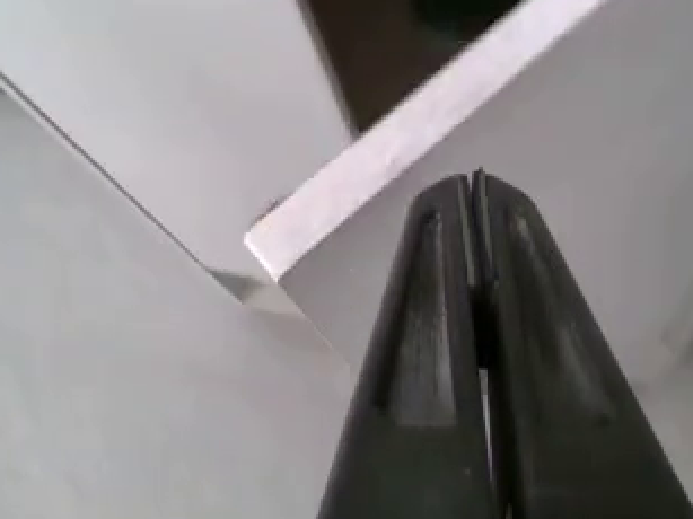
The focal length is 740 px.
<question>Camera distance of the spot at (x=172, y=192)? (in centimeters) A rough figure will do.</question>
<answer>73 cm</answer>
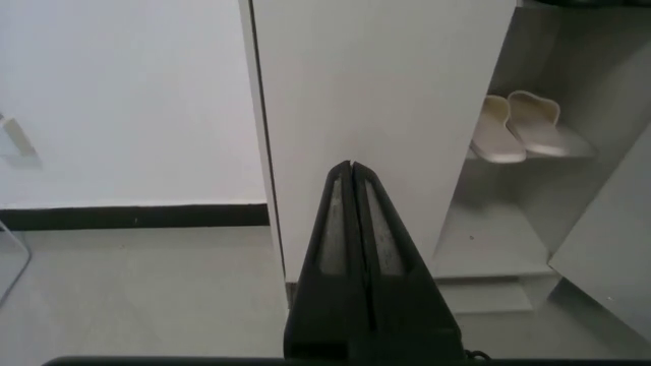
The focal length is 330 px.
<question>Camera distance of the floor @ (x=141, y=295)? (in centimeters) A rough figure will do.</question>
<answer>80 cm</answer>
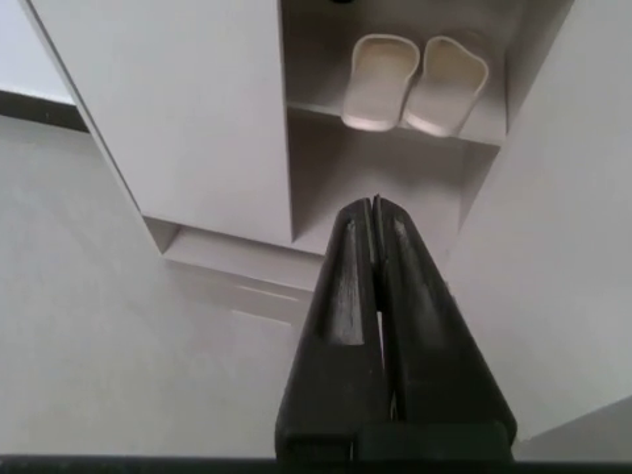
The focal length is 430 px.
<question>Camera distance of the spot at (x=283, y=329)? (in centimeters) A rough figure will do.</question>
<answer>84 cm</answer>
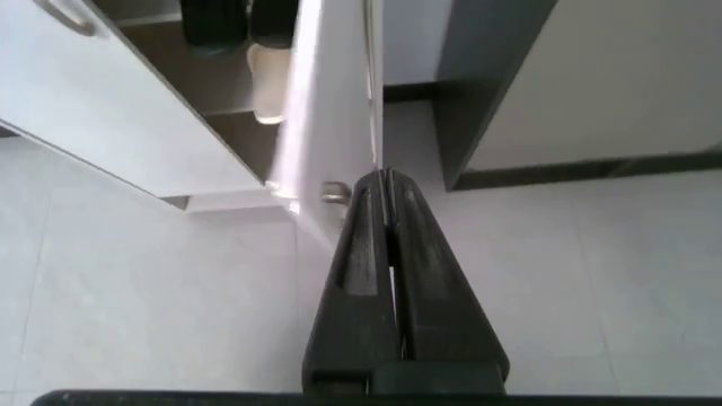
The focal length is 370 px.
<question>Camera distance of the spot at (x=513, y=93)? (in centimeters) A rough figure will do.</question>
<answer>56 cm</answer>
